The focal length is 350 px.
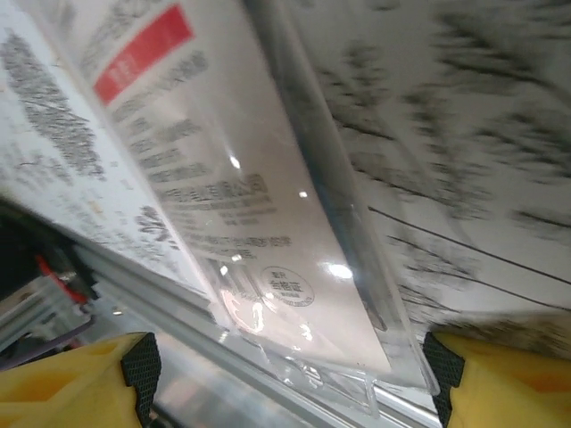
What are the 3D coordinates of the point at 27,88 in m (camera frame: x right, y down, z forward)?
(-0.109, -0.052, 0.144)

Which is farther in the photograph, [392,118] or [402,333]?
[402,333]

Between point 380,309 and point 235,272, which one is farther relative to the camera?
point 235,272

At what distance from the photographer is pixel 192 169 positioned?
0.327ft

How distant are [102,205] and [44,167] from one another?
2.11 inches

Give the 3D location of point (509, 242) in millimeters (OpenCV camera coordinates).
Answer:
(39, 5, 60)

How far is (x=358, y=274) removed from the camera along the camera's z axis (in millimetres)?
88

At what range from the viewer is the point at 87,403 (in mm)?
63

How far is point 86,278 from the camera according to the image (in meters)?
0.283

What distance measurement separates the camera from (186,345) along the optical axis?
9.19 inches

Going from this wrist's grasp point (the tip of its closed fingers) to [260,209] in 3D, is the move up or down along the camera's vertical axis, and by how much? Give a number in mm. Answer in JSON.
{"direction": "up", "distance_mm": 37}

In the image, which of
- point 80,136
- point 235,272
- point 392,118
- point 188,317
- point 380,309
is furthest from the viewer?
point 188,317

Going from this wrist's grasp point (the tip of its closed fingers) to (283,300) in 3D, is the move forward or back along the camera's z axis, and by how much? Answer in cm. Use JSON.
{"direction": "forward", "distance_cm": 1.9}

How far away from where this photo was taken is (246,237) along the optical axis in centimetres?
10.3

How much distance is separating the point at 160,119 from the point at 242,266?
1.99 inches

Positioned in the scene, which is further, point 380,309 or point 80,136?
point 80,136

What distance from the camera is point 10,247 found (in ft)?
0.976

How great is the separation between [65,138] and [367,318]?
0.146 m

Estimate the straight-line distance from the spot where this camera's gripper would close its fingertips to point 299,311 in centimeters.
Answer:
1.9

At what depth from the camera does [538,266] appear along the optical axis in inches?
2.38

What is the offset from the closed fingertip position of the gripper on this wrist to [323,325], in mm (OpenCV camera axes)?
(10, 0, 16)

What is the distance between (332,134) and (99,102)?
8.4cm

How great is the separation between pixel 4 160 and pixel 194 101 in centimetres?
23.3

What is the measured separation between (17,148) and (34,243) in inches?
5.24

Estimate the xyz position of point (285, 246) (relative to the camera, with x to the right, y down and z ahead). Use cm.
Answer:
(-0.1, 0.9, 9.6)

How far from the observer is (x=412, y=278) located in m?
0.080

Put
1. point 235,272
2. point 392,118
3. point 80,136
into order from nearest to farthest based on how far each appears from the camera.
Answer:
point 392,118 → point 235,272 → point 80,136
